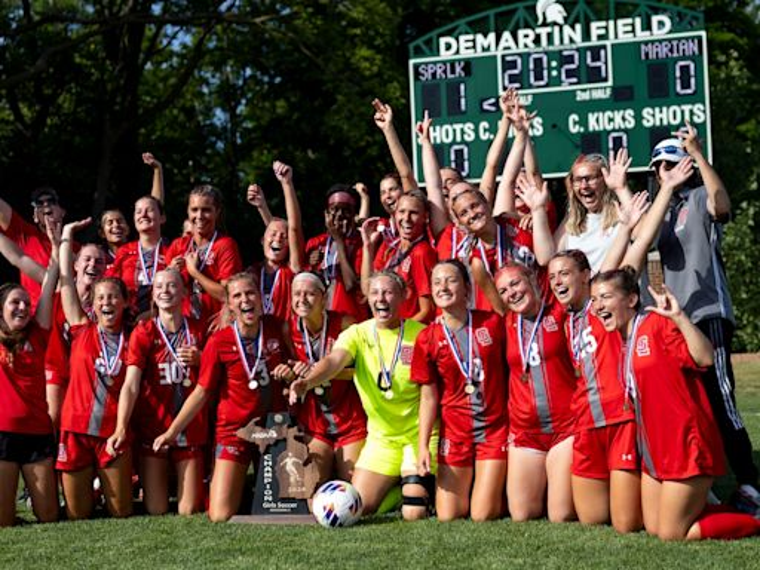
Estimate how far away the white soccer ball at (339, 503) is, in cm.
701.2
